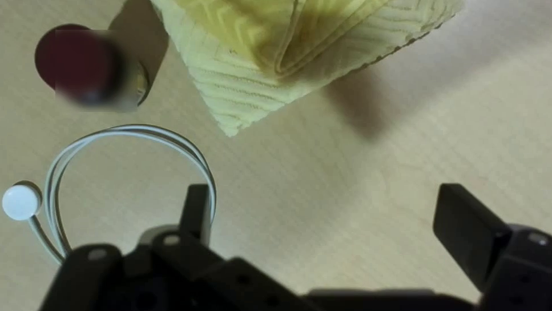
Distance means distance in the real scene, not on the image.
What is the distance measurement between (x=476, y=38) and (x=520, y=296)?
11.57 inches

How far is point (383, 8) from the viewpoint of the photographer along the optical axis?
0.31m

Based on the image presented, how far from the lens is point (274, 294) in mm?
87

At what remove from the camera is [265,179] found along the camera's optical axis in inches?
13.04

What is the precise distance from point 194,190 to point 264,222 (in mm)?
189

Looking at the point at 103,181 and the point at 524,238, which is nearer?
the point at 524,238

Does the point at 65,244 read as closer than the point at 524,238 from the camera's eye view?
No

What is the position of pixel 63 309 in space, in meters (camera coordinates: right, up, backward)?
(-0.045, -0.032, -0.085)

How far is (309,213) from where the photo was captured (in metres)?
0.33

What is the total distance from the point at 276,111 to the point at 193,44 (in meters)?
0.08

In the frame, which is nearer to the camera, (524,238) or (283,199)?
(524,238)

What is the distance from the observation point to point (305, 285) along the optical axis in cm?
33.6

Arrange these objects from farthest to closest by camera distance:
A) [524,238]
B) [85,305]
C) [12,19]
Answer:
[12,19] > [524,238] > [85,305]

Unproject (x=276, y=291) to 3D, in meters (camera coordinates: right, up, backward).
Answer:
(0.000, -0.029, -0.088)

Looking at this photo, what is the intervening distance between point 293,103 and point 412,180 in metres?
0.11

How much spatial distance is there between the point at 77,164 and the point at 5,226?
2.99 inches

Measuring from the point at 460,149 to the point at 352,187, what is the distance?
0.09 meters

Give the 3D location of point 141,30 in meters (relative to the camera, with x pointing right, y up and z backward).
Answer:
(-0.105, 0.098, -0.322)

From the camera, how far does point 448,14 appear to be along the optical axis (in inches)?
12.69

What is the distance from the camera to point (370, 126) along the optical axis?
335 mm

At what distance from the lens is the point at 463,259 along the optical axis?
0.479 ft

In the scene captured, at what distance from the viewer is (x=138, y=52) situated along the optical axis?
0.32 metres

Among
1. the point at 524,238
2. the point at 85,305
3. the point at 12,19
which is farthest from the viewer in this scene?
the point at 12,19
